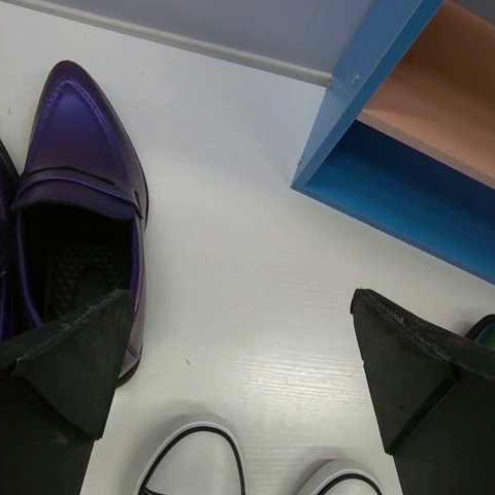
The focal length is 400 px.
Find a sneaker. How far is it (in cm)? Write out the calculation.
Location: (196, 461)
Opposite edges: (154, 455), (240, 455)
Apparent size = 240 − 154 = 86 px
True size ≈ 6.4 cm
Depth = focal length × true size ÷ apparent size = 400 × 6.4 ÷ 86 = 29.8 cm
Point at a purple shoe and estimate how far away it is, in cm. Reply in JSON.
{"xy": [79, 205], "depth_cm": 28.6}
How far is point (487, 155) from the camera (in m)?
0.346
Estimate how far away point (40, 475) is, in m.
0.089
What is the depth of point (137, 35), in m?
0.462
